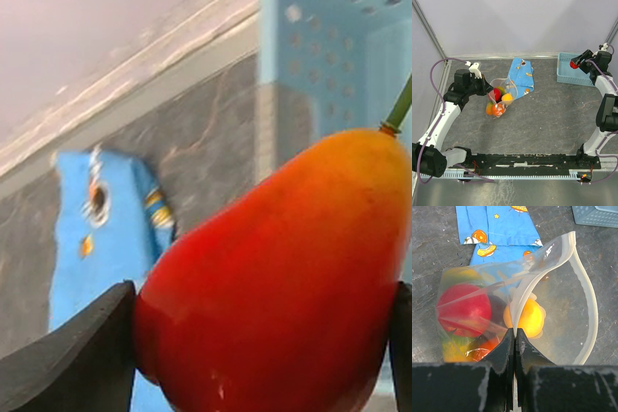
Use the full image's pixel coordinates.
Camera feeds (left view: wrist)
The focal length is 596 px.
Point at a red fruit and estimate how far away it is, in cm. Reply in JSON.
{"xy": [273, 299], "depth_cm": 11.6}
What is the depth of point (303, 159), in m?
0.141
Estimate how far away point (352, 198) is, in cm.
12.8
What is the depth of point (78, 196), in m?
0.530
